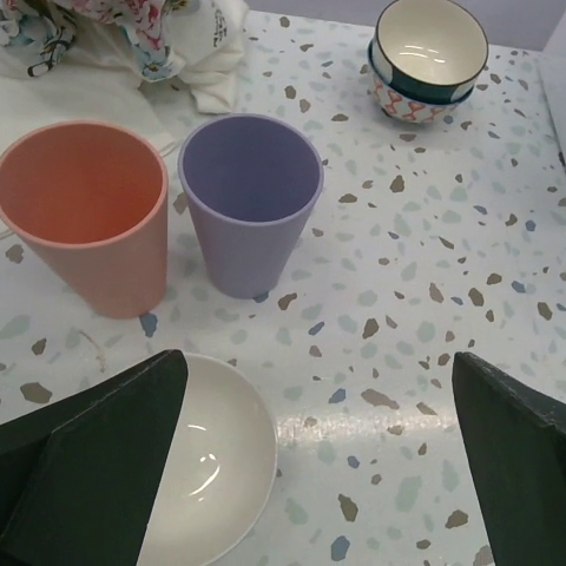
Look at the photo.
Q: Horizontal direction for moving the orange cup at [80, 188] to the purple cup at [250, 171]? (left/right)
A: right
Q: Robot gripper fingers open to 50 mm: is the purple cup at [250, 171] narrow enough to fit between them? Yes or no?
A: no
